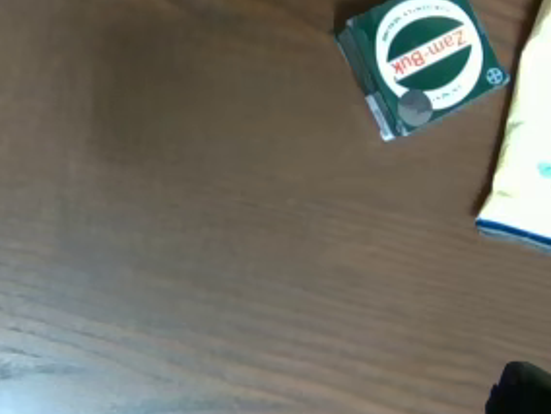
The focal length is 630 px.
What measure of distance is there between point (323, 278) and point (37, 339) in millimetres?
142

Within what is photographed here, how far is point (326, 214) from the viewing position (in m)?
0.326

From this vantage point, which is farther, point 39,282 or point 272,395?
point 272,395

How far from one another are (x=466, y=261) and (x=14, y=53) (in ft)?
0.825

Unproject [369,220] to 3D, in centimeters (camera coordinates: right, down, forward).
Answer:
(4.6, 0.7, 33.2)

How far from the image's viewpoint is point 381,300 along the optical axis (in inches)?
13.08

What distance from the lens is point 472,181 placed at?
1.136 ft

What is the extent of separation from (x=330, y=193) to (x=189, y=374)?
0.114 m

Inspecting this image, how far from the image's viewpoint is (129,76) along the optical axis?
0.302m

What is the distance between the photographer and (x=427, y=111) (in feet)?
1.032

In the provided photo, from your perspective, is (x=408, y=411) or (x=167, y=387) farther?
(x=408, y=411)

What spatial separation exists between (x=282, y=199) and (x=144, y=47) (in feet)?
0.335

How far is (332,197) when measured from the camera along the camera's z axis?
12.87 inches

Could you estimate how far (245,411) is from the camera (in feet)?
1.030

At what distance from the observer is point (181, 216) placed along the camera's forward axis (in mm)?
307

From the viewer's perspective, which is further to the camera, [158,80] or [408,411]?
[408,411]

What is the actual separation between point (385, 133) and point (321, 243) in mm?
65

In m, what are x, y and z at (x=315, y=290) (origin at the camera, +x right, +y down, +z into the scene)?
(0.018, 0.041, 0.324)

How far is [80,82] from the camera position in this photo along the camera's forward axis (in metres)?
0.296

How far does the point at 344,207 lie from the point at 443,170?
0.187 ft

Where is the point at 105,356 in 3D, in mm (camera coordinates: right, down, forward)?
(-82, 72, 297)
